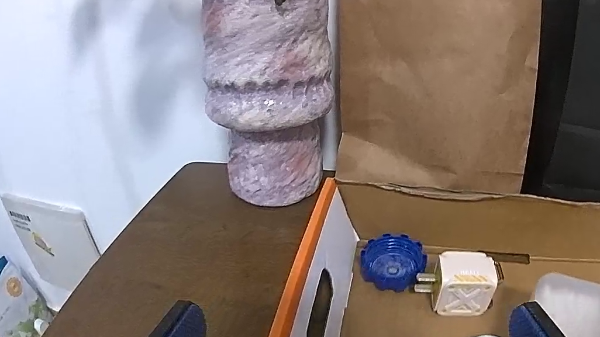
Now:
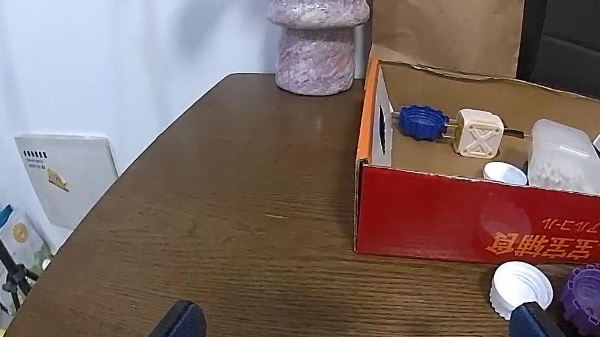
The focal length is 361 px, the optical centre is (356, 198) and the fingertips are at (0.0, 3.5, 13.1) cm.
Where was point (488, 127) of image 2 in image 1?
[475, 285]
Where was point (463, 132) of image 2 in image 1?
[441, 292]
